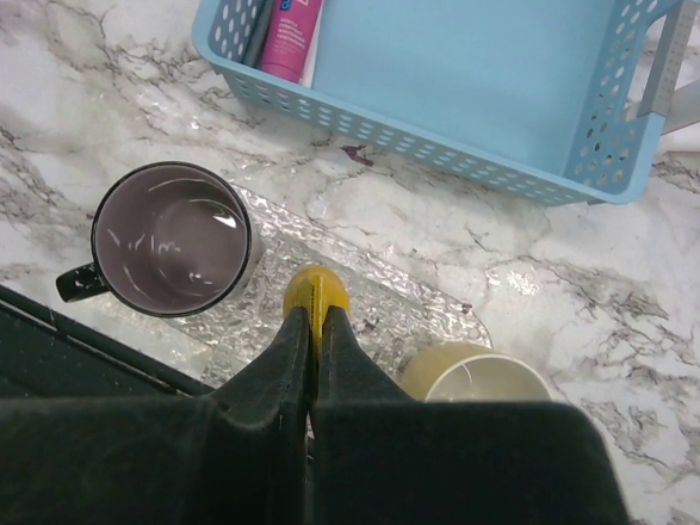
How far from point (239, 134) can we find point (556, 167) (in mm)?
253

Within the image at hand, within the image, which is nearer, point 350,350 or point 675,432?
point 350,350

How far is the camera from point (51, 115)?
1.125 feet

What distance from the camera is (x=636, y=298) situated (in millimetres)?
383

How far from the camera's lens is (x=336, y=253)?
36.0 centimetres

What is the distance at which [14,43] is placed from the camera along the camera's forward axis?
0.34m

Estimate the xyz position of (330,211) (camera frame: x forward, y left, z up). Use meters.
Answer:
(0.361, 0.015, 0.039)

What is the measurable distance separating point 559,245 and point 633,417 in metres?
0.15

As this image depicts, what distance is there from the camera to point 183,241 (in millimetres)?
339

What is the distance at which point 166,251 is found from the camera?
1.104 ft

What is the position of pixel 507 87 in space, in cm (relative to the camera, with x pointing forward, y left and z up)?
(37.4, -12.6, 14.0)

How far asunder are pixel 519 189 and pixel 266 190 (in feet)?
0.62

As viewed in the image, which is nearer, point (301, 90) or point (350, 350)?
point (350, 350)

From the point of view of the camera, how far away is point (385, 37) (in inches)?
14.39

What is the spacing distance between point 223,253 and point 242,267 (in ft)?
0.28

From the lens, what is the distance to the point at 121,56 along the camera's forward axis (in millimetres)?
349

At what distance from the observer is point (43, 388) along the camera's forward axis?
1.109 feet

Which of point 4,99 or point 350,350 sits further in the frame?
point 4,99

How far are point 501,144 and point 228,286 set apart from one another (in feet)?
0.80

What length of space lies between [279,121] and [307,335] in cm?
27.7

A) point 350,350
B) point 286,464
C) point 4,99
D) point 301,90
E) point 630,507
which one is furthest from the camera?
point 630,507

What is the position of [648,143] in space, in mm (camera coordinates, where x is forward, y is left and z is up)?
(298, -190, 76)

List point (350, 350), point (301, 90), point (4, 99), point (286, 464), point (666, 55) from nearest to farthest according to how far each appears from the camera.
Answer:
point (286, 464) → point (350, 350) → point (301, 90) → point (666, 55) → point (4, 99)
